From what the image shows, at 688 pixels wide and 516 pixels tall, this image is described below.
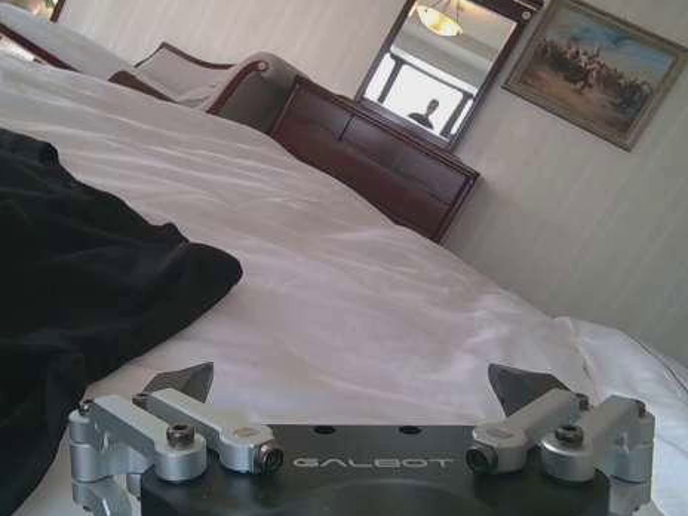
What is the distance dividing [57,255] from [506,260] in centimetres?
330.0

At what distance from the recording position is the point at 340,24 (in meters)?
3.63

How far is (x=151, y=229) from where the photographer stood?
0.56 m

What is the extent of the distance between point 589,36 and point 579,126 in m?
0.51

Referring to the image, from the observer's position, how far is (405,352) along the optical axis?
2.163 feet

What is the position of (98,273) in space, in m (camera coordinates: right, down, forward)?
(-0.185, 0.012, 0.430)

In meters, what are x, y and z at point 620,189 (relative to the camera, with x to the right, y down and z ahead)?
(1.559, -0.391, 3.305)

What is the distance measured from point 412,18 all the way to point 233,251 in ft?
10.56

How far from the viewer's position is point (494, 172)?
3.48m

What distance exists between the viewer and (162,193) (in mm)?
675

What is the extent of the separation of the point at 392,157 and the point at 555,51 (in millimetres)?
1162

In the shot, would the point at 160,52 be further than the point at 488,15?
Yes

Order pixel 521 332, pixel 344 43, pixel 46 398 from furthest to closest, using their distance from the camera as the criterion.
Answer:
pixel 344 43 > pixel 521 332 > pixel 46 398

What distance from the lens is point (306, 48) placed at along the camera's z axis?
3.71 meters

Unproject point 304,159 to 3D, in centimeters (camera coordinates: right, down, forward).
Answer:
(-22.4, -55.7, 325.9)

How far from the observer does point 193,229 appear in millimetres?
640

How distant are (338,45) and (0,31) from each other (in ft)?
6.80

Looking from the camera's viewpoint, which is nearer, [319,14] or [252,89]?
[252,89]

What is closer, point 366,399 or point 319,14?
point 366,399

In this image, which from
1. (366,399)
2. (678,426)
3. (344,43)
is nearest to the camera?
(366,399)

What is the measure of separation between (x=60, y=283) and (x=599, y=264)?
3405mm

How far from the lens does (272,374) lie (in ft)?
1.51

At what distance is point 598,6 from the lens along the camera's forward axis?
3.24 meters
